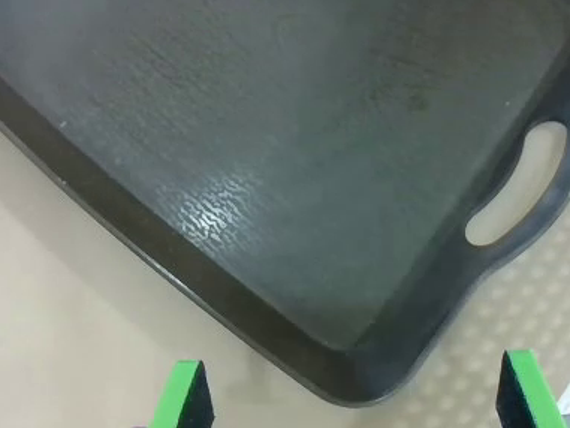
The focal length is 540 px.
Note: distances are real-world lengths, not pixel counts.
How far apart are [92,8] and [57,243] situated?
127mm

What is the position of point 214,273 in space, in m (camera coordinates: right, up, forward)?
(-0.033, -0.027, 0.252)

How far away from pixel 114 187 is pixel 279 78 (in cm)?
9.8

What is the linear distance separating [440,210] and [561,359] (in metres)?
0.108

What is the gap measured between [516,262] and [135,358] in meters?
0.201

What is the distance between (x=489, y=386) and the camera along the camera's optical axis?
0.257 metres

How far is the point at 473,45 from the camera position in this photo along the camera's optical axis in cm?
27.8

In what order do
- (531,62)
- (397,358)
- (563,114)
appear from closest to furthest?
(397,358), (563,114), (531,62)

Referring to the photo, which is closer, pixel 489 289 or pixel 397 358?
pixel 397 358

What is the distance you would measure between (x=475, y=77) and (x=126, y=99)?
0.605 ft

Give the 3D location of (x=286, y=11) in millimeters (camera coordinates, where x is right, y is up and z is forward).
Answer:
(-1, 107, 275)

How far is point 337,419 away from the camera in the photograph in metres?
0.252

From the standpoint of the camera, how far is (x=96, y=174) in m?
0.255

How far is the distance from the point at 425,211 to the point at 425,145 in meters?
0.034

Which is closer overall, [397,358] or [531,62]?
[397,358]

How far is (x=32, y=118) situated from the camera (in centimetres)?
25.6

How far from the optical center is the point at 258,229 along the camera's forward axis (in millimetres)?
259

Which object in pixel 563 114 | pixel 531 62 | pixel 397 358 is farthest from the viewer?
pixel 531 62

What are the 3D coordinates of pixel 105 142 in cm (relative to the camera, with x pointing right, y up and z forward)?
(-9.0, 3.5, 26.1)

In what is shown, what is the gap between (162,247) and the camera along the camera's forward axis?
243 millimetres

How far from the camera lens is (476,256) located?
0.803 ft

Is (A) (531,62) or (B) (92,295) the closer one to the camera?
(B) (92,295)

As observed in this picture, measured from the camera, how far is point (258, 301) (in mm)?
253
